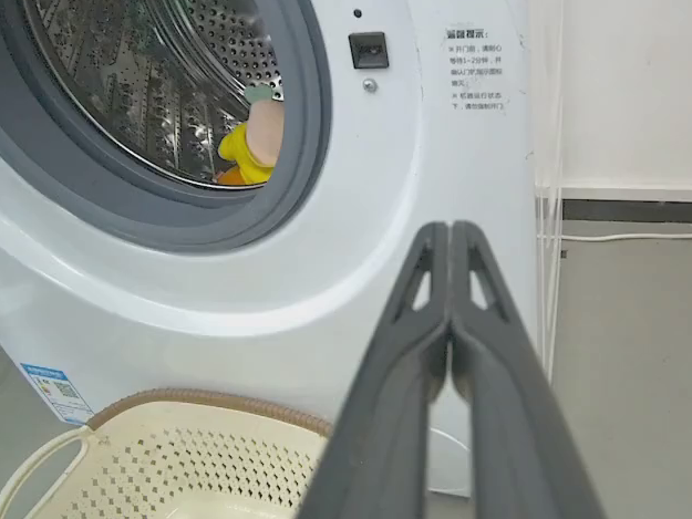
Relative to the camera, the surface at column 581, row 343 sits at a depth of 0.70 meters.
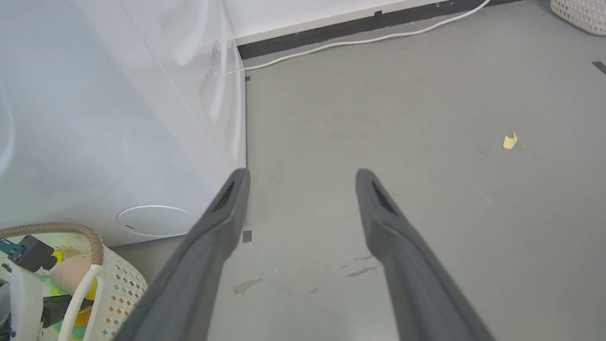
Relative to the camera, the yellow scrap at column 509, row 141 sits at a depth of 0.50 meters.
